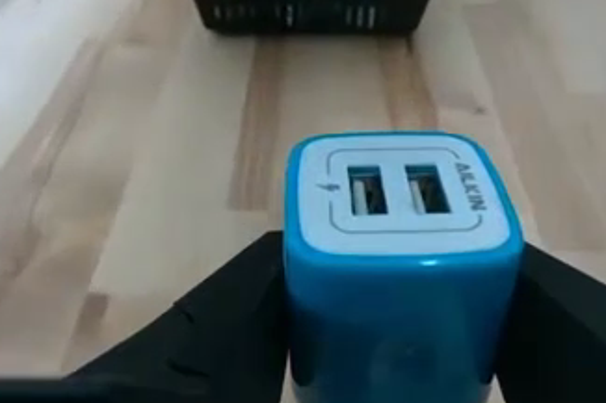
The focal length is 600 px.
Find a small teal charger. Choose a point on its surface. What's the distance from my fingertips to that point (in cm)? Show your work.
Where the fingertips would meet: pixel (390, 252), depth ≈ 11.0 cm
Small teal charger: pixel (400, 223), depth ≈ 8.1 cm
Ahead = object depth − fingertip depth = 8.1 − 11.0 = -2.9 cm
Right of the fingertips ≈ -0.1 cm
Down from the fingertips ≈ -0.9 cm
Distance = √(ahead² + right² + down²) = √((-2.9)² + (-0.1)² + (-0.9)²) = 3.0 cm
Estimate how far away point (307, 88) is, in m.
0.320
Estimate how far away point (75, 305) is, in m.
0.212
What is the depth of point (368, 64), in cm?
33.9
